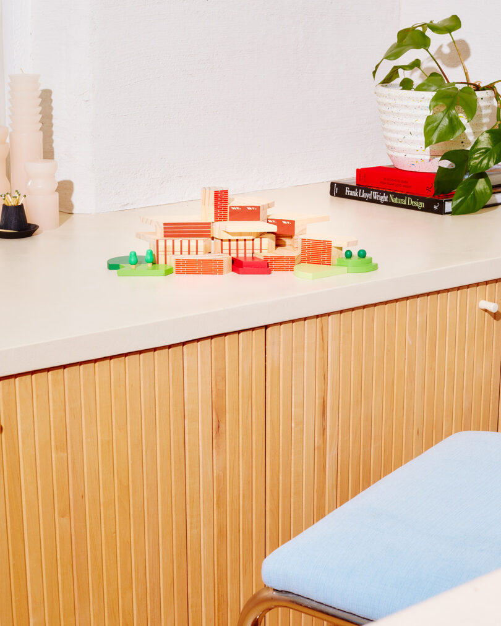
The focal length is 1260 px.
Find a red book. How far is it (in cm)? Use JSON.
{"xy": [398, 180], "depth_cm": 256.3}
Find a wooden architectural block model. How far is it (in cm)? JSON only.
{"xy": [248, 240], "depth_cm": 206.0}
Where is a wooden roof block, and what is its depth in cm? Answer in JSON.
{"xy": [244, 227], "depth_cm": 204.3}
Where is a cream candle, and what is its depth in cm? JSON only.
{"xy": [23, 126], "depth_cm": 232.8}
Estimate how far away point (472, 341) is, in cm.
216.4
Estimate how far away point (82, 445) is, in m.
1.782
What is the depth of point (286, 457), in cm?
197.2
